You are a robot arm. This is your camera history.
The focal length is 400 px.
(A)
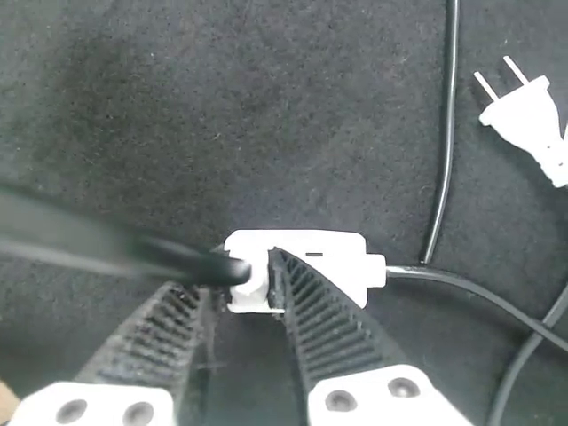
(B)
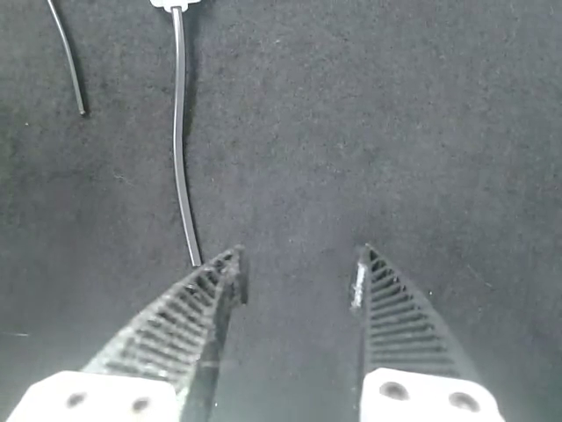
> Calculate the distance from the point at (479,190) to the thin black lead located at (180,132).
15.6 cm
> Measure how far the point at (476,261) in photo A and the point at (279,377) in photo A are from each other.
8.9 cm
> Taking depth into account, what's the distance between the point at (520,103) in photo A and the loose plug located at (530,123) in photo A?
0.9 cm
